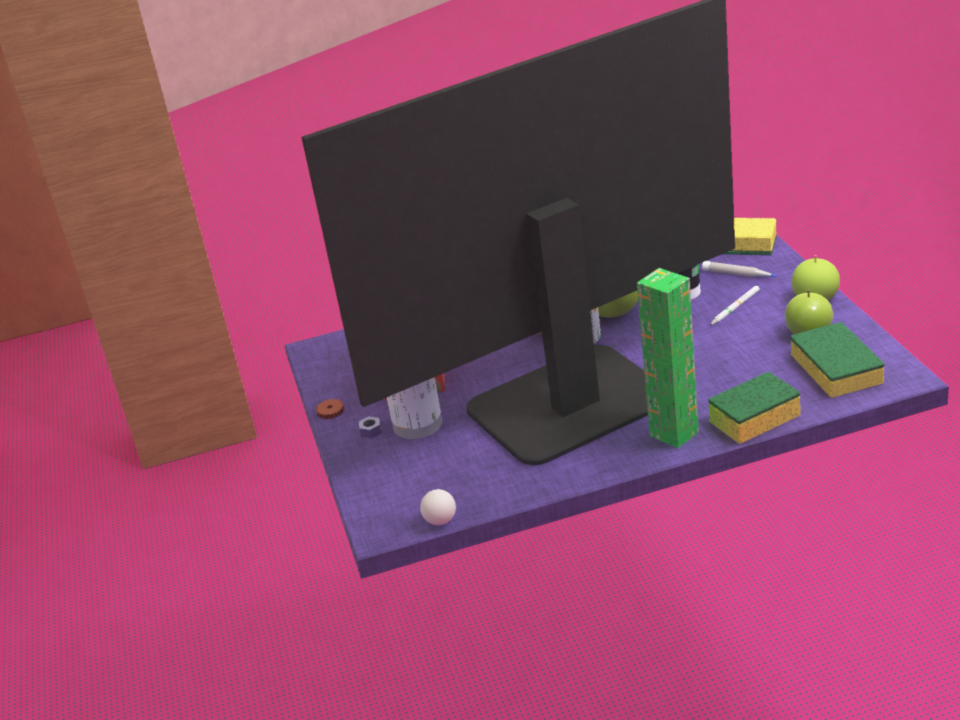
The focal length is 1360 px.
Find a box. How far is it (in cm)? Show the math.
Location: (668, 356)
Edges: (643, 359), (693, 356)
Span in pixels = √((693 − 643)² + (359 − 356)²) = 50 px
Real span ≈ 5.6 cm
Depth = focal length × real span / span in pixels = 1360 × 5.6 / 50 = 152.3 cm
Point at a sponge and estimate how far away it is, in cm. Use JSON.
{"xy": [754, 236], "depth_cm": 193.2}
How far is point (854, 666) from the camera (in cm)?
230.4
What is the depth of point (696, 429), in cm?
160.3
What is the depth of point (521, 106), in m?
1.470
